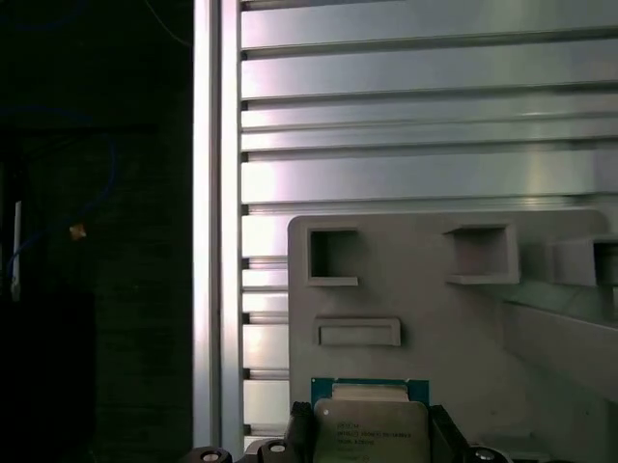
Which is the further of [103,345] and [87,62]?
[87,62]

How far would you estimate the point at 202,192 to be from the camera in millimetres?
285

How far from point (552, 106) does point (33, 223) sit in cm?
137.8

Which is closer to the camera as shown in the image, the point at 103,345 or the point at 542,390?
the point at 542,390

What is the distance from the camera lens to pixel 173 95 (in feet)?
3.853

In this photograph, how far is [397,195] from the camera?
0.900 ft

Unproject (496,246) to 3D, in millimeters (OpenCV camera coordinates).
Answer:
(117, 7, 236)

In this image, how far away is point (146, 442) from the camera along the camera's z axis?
1.098m

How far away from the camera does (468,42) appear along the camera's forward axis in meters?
0.279

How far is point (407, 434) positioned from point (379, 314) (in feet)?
0.464

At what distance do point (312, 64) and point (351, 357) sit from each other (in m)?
0.215

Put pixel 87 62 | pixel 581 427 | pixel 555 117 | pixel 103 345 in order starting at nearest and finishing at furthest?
pixel 581 427, pixel 555 117, pixel 103 345, pixel 87 62

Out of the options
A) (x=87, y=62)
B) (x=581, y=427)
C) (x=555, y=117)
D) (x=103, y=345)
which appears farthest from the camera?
(x=87, y=62)

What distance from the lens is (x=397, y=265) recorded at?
264 mm

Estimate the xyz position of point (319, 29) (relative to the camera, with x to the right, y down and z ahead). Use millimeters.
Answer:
(8, -157, 287)

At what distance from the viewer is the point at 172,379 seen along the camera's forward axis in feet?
3.629

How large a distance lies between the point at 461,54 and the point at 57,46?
1.410m

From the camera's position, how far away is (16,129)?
46.26 inches

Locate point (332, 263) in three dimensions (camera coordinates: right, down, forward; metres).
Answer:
(0.016, 0.019, 0.268)

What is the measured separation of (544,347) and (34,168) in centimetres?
143.2

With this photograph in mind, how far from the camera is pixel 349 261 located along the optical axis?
26.7 cm

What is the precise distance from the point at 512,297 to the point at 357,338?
10.8 cm
